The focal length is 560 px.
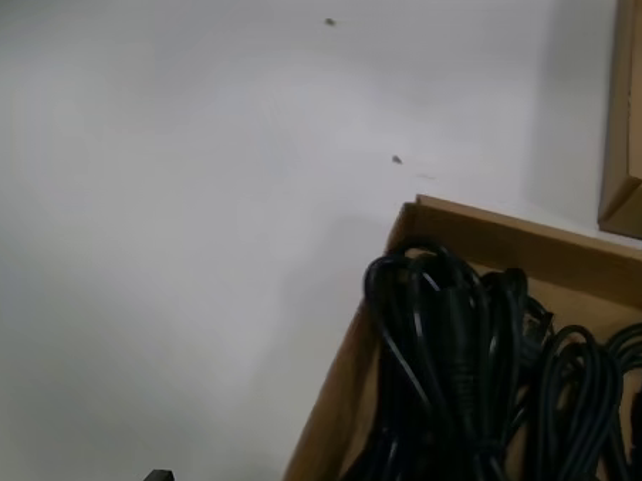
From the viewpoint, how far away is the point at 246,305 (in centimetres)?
33.9

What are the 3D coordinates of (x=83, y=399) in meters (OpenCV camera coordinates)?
(-0.136, 0.091, 0.319)

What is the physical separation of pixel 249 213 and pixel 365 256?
0.082 metres

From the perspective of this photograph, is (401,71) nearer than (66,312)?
No

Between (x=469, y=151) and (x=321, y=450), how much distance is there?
223mm

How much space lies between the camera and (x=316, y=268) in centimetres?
34.7

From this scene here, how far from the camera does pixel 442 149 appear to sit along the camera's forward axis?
381 millimetres

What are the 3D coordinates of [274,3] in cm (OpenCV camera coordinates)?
(-3.7, -19.3, 45.7)

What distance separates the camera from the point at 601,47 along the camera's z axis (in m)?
0.412

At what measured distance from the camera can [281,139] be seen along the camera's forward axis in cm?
39.4

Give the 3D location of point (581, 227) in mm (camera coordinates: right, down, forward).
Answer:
(165, -8, 346)

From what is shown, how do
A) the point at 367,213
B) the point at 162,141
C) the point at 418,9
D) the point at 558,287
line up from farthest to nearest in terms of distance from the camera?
the point at 418,9, the point at 162,141, the point at 367,213, the point at 558,287

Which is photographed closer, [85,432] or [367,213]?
[85,432]

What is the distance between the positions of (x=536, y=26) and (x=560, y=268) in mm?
217

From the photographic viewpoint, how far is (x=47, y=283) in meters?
0.354

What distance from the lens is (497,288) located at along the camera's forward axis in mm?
281

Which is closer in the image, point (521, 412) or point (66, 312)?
point (521, 412)

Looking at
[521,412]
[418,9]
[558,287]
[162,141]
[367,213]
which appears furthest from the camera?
[418,9]

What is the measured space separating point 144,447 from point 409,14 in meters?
0.364

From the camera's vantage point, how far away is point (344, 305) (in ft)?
1.098

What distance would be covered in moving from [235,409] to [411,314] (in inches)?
4.82

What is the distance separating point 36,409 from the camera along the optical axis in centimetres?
31.8

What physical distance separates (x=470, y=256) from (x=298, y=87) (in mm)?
183
